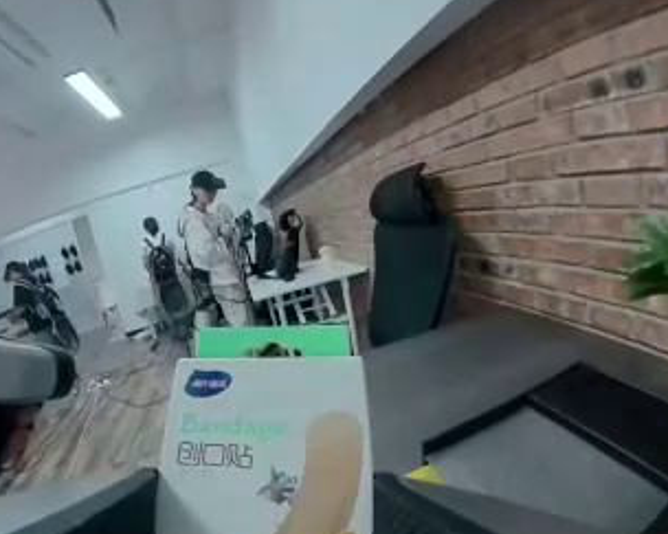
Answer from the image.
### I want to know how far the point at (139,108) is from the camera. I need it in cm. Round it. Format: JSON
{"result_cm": 369}

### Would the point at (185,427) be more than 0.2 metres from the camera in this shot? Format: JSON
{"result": false}

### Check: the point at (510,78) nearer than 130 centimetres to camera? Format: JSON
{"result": true}

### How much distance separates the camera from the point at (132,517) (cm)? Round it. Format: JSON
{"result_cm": 6}

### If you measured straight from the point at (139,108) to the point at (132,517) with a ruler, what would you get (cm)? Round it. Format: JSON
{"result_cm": 484}

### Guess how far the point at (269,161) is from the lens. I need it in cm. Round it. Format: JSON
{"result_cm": 262}

